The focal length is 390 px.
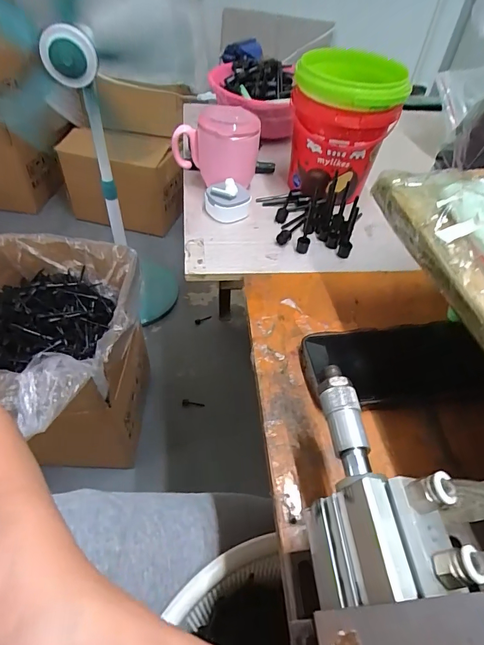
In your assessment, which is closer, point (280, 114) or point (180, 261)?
point (280, 114)

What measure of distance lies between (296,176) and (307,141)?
0.059 m

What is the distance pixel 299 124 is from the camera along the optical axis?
0.488 meters

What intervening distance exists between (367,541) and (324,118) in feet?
1.443

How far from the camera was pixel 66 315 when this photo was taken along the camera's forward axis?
0.841m

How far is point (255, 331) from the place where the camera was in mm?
379

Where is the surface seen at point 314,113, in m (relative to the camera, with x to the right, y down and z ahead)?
(0.086, -0.248, 0.462)

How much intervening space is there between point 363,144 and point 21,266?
0.795 meters

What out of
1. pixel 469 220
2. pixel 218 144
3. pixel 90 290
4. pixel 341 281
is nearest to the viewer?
pixel 469 220

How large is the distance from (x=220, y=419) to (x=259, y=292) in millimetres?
729

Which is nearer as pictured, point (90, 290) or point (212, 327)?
point (90, 290)

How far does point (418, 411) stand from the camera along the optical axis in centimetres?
32.3

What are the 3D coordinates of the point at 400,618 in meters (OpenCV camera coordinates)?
(0.063, 0.117, 0.154)

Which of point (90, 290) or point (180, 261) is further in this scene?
point (180, 261)

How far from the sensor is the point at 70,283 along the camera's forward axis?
0.886 m

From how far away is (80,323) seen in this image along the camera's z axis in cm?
84.8

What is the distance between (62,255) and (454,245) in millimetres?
836

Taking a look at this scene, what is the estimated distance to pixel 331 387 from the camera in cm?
25.8

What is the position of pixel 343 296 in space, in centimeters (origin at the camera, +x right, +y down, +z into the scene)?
(10.7, -2.8, 41.2)

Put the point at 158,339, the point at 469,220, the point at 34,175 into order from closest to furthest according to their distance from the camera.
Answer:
the point at 469,220, the point at 158,339, the point at 34,175

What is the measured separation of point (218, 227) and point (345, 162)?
18.0 cm

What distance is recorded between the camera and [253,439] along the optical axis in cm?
102.6

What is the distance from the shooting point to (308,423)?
31.8cm
